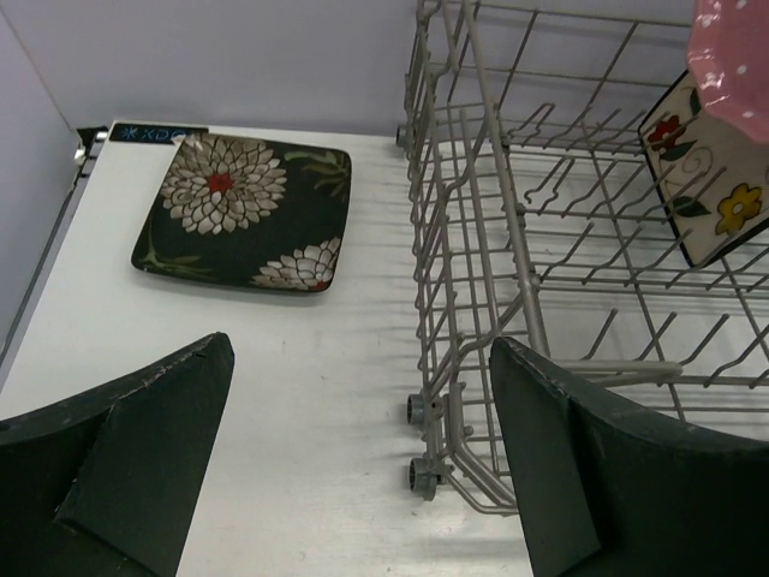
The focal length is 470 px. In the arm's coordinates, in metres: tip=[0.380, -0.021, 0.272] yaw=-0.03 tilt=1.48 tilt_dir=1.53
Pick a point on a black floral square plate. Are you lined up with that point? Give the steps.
Black floral square plate: at (249, 210)
Going straight down, the gripper lands at: (330, 502)
Gap right in the image ≈ -0.103 m
Gap up in the image ≈ 0.279 m
Image right, in the arm's axes = (cos(yaw), sin(yaw)) = (cos(-0.03), sin(-0.03)) = (1.000, -0.030)
Image up, in the arm's axes = (-sin(yaw), cos(yaw)) = (0.030, 1.000)
Move = gap right × image right + gap up × image up = -0.103 × (1.000, -0.030) + 0.279 × (0.030, 1.000) = (-0.095, 0.282) m
Target = tip + move = (0.380, -0.021) + (-0.095, 0.282) = (0.285, 0.261) m
Length of the move = √((-0.095)² + 0.282²) = 0.298 m
Lined up (within 0.02 m)? 0.298 ≥ 0.02, so no
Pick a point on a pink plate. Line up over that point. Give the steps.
Pink plate: at (727, 54)
Going straight down, the gripper lands at: (330, 502)
Gap right in the image ≈ 0.288 m
Gap up in the image ≈ 0.298 m
Image right, in the arm's axes = (cos(yaw), sin(yaw)) = (cos(-0.03), sin(-0.03)) = (1.000, -0.030)
Image up, in the arm's axes = (-sin(yaw), cos(yaw)) = (0.030, 1.000)
Move = gap right × image right + gap up × image up = 0.288 × (1.000, -0.030) + 0.298 × (0.030, 1.000) = (0.297, 0.289) m
Target = tip + move = (0.380, -0.021) + (0.297, 0.289) = (0.677, 0.268) m
Length of the move = √(0.297² + 0.289²) = 0.414 m
Lined up already (within 0.02 m)? 0.414 ≥ 0.02, so no
